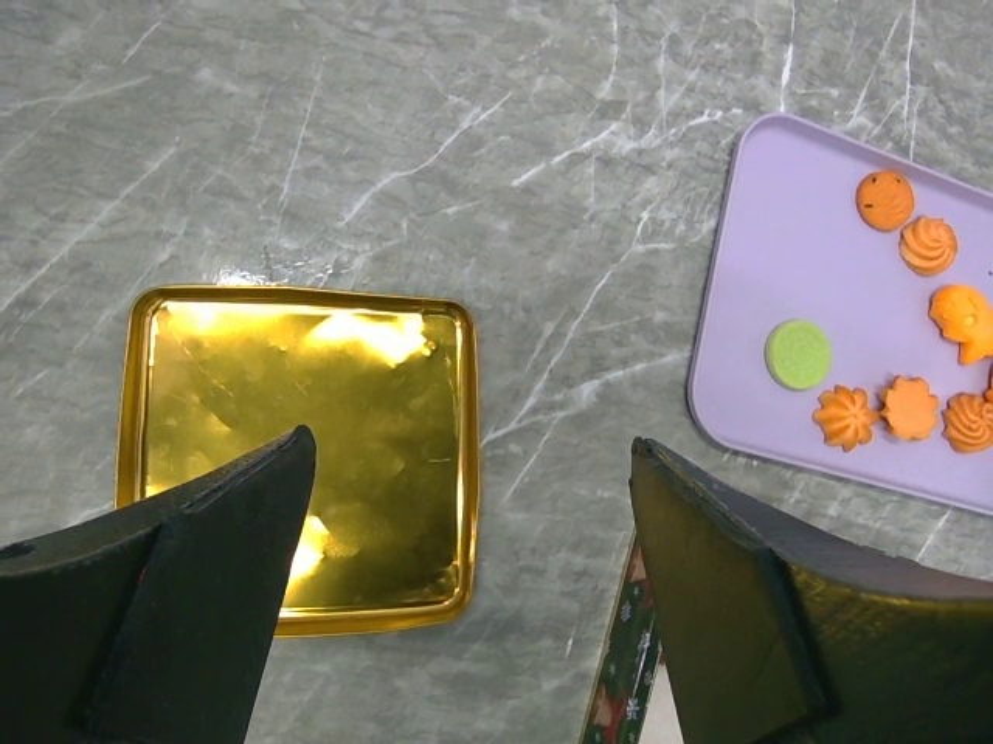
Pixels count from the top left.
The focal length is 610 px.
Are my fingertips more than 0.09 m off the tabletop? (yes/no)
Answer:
yes
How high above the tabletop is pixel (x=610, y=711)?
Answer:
0.027 m
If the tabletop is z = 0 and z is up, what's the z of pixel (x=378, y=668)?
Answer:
0.000 m
